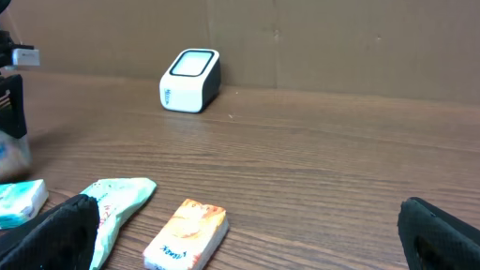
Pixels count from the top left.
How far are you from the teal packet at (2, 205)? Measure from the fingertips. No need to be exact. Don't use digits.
thirty-seven centimetres

